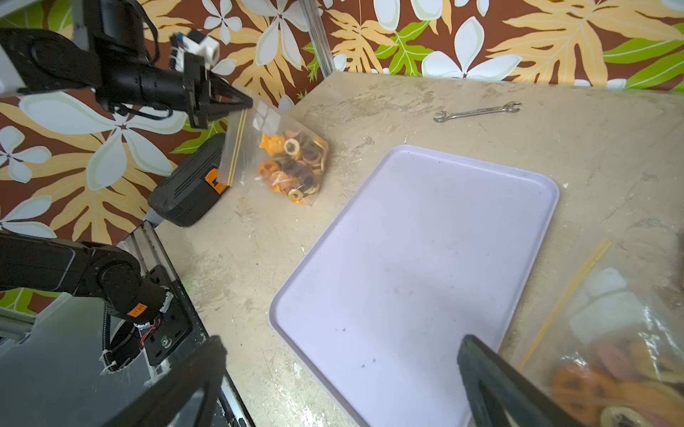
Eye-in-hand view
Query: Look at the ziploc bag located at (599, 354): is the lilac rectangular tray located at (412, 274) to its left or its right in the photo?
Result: left
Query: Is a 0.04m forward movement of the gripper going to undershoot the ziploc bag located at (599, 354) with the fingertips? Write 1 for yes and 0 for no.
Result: 1
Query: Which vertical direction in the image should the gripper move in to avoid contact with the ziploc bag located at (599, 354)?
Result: up
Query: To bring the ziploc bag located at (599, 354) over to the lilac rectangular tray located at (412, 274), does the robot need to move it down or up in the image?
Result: up
